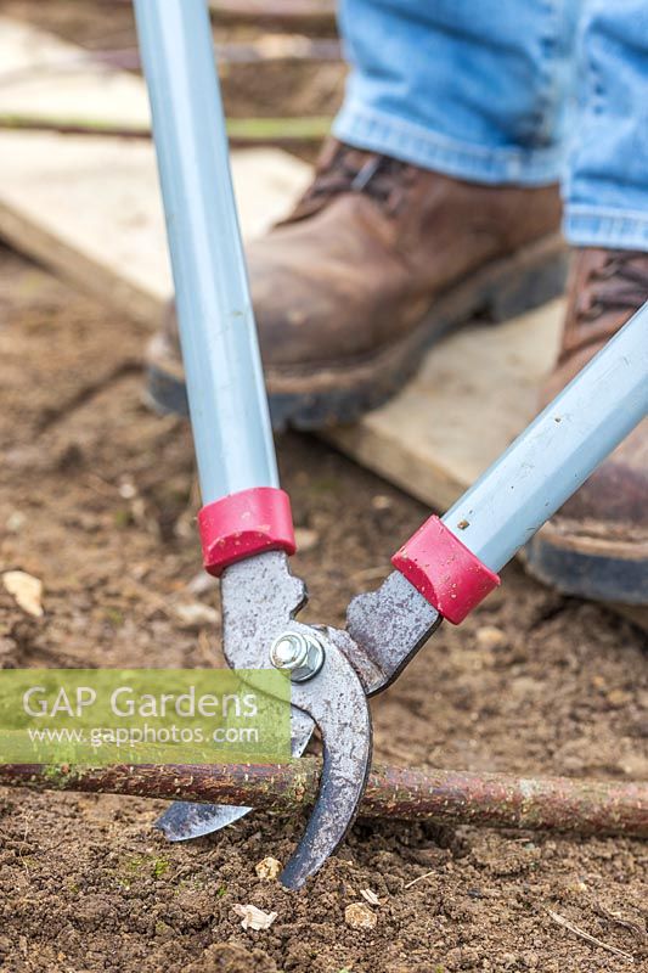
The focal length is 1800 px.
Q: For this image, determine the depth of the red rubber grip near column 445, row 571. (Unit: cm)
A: 77 centimetres
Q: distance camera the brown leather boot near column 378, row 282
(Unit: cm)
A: 105 centimetres
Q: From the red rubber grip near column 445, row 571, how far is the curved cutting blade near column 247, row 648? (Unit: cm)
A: 9 centimetres
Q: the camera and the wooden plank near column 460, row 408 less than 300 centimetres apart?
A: Yes
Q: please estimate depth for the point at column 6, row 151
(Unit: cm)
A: 141 centimetres
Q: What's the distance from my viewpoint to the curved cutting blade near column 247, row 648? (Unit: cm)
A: 78 centimetres
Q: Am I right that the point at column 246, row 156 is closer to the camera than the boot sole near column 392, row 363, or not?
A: No
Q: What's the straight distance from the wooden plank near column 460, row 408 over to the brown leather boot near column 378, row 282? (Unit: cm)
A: 9 centimetres
